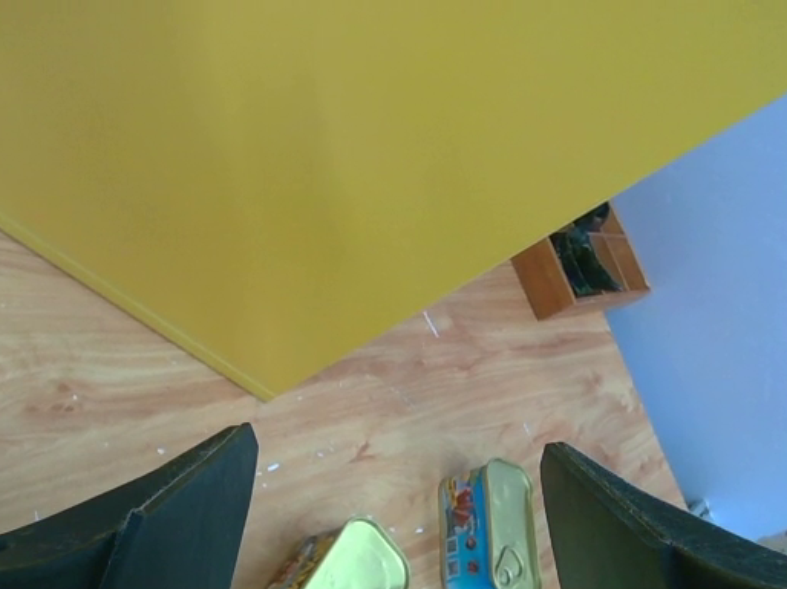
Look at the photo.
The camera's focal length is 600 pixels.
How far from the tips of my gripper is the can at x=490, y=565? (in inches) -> About 11.1 inches from the can at x=490, y=565.
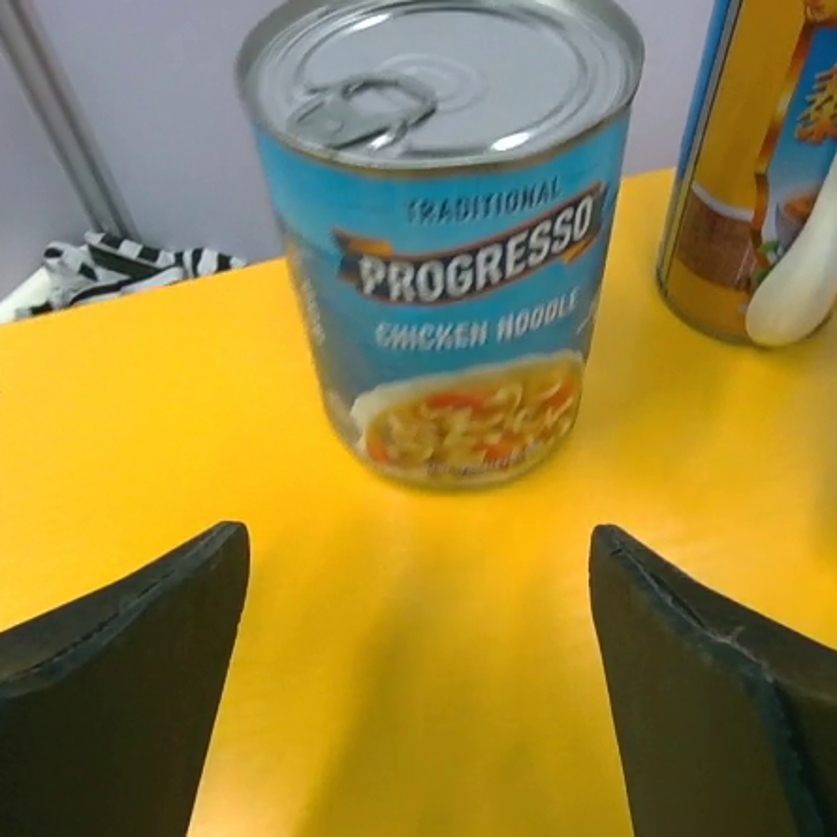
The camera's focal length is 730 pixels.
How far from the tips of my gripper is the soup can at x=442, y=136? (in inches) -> About 3.2 inches from the soup can at x=442, y=136.
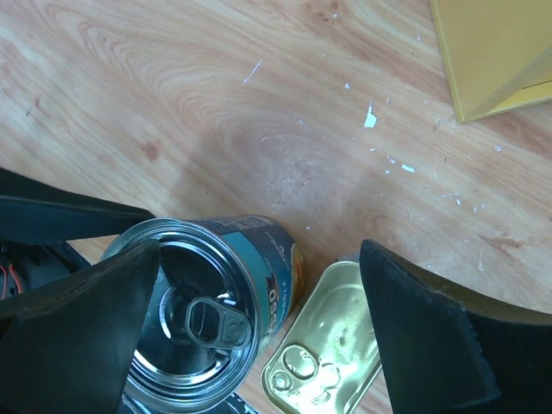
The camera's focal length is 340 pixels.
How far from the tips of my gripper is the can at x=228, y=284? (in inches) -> About 0.8 inches from the can at x=228, y=284.
